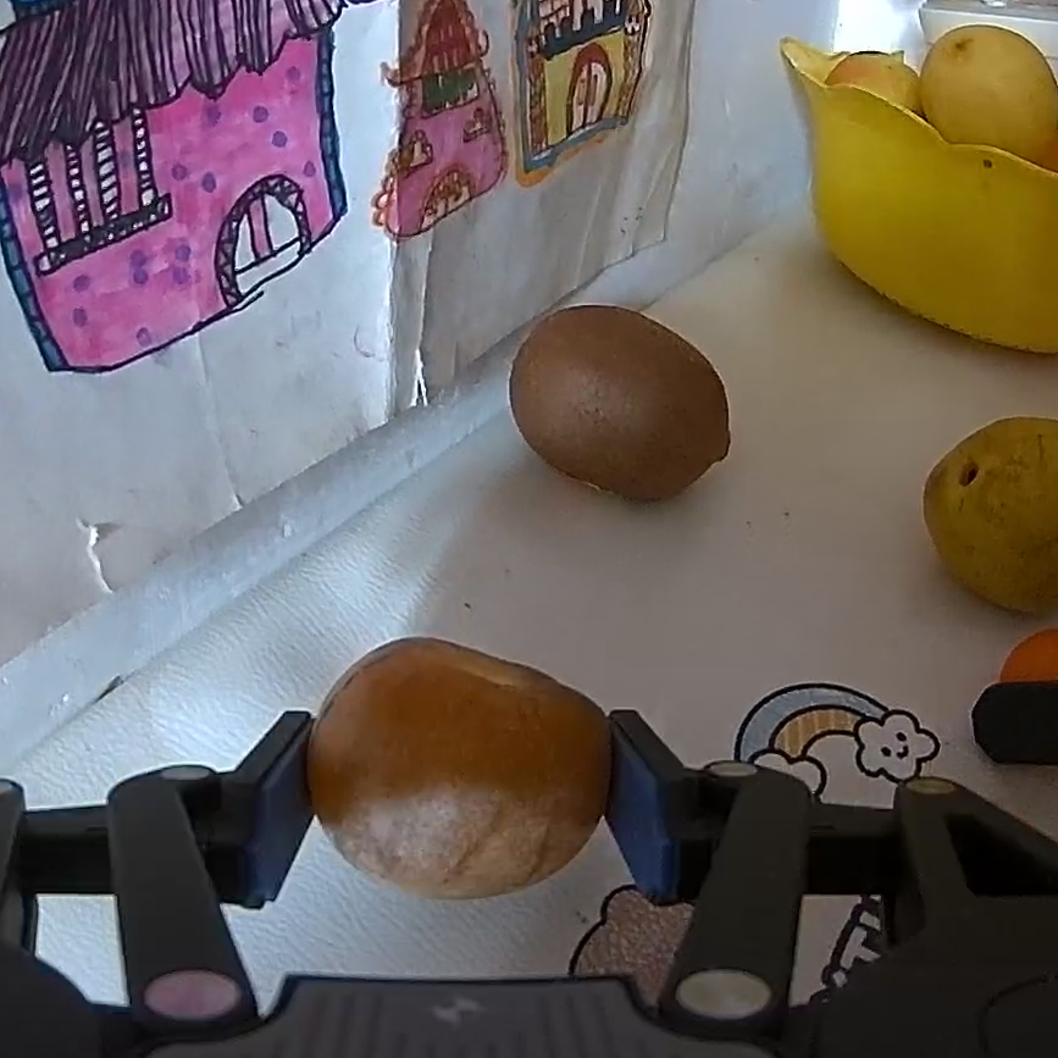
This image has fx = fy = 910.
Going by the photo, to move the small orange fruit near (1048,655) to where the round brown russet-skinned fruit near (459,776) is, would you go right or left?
left
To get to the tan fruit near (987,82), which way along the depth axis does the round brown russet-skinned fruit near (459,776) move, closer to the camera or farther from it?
farther
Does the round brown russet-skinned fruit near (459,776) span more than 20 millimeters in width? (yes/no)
yes
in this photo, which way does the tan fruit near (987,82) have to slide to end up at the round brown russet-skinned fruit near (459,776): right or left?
left
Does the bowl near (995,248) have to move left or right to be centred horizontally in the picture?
left
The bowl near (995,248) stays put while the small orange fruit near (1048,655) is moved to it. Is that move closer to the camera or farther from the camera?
farther
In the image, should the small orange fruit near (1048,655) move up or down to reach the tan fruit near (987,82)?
up
